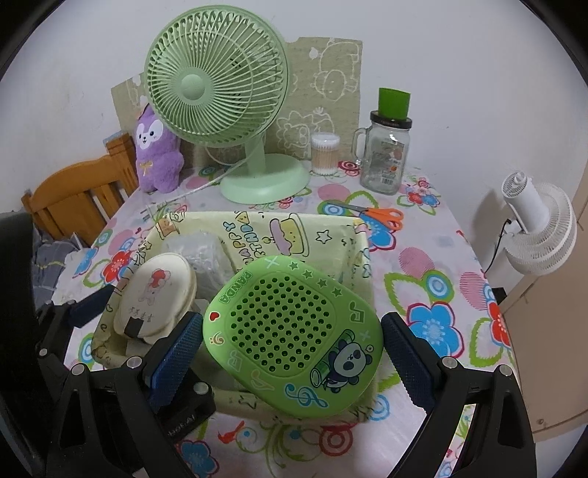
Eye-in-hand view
Estimate the distance from the camera to point [212, 344]. No need to be exact. Estimated at 100 mm.
farther from camera: point [360, 156] than point [391, 282]? Answer yes or no. Yes.
How far does point [381, 103] sit from point [360, 156]? No need to be exact. It comes to 190 mm.
Looking at this photo, what's the depth of point [383, 371]? No need to be exact. It's about 182 mm away.
Depth estimate for point [155, 200], please. No need to be exact. Looks like 417 mm.
Report the depth value at point [361, 365]. No need to be exact. 95 mm.
Say the depth of point [381, 103]. No need to be exact. 279 mm or so.
